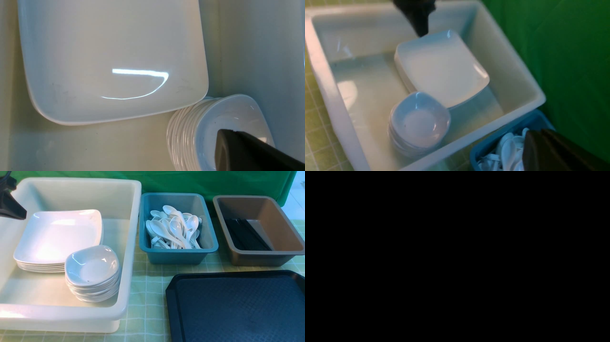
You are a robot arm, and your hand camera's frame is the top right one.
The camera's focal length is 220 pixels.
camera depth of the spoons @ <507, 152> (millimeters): 571
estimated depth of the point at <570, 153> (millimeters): 87
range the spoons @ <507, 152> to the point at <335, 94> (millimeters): 423
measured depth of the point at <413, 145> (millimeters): 479
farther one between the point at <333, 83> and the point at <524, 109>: point at <524, 109>
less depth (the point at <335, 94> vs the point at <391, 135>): point at <335, 94>
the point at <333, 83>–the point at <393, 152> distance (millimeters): 226
